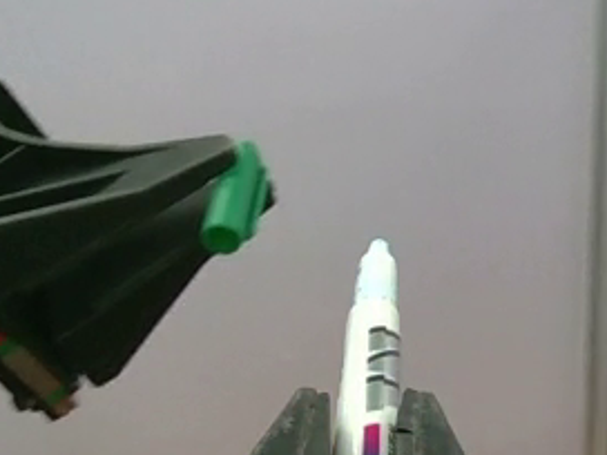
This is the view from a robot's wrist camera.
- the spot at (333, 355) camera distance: 31.9 in
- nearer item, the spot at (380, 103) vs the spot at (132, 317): the spot at (132, 317)
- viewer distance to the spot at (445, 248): 33.7 in
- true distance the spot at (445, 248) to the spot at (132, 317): 23.3 in
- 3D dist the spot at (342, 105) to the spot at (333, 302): 6.4 in
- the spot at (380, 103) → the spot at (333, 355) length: 8.5 in
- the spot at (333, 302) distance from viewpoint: 31.8 in
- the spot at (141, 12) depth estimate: 28.7 in
